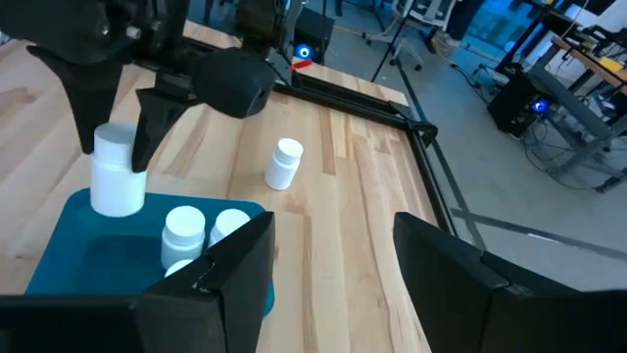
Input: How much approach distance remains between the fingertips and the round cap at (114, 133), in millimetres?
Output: 137mm.
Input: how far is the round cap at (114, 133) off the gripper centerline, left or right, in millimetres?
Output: 159mm left.
